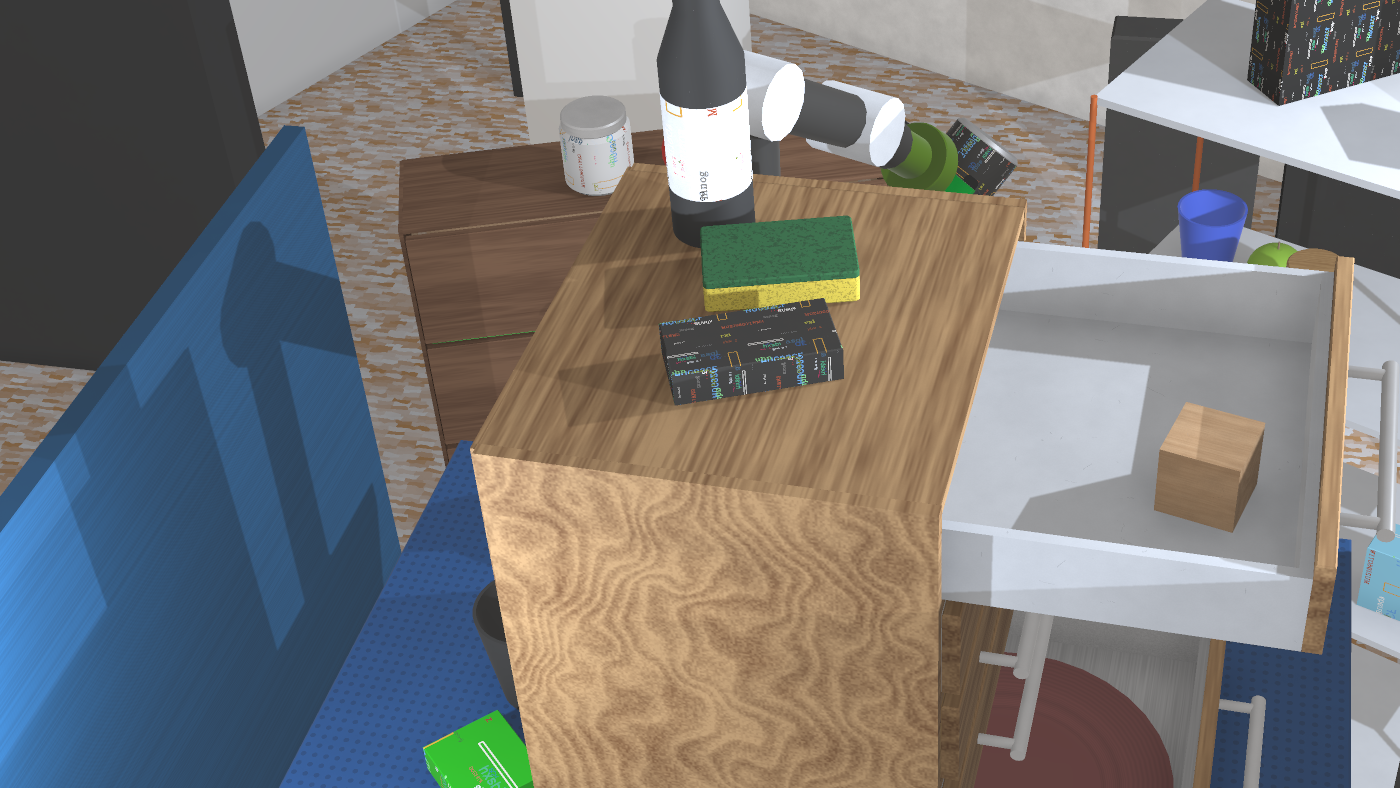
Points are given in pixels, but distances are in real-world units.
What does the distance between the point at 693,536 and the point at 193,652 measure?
608mm

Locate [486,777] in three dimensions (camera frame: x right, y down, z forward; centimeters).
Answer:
(-17.0, 30.5, 158.9)

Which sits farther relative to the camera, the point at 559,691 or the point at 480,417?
the point at 480,417

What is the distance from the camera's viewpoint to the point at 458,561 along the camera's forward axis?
6.000ft

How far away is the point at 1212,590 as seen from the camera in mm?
1188

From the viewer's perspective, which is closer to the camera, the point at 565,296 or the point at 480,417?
the point at 565,296

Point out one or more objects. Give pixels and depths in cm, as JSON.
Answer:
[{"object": "sponge", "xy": [779, 263], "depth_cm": 135.9}, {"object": "box", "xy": [751, 351], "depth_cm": 128.6}]

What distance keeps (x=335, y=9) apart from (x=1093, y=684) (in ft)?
10.313

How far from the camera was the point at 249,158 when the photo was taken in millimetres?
3296

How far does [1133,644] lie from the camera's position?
1.656m

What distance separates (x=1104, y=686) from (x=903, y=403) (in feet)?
1.509

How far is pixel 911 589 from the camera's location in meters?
1.233

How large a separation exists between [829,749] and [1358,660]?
1.730 m

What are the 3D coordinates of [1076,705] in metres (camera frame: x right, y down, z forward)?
(0.303, 0.251, 1.610)

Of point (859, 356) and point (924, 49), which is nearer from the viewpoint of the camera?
point (859, 356)

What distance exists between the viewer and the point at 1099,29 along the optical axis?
3.900 metres

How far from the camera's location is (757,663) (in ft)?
4.316

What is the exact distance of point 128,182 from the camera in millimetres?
3309
